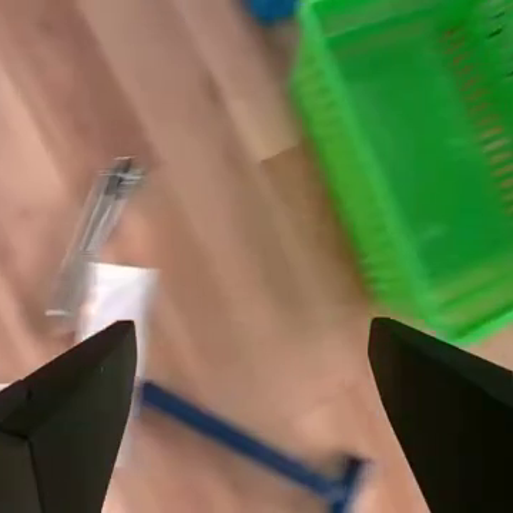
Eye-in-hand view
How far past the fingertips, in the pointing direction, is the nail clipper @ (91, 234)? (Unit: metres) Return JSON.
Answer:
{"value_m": 0.11}
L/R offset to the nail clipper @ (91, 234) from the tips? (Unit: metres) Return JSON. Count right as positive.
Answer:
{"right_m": -0.07}
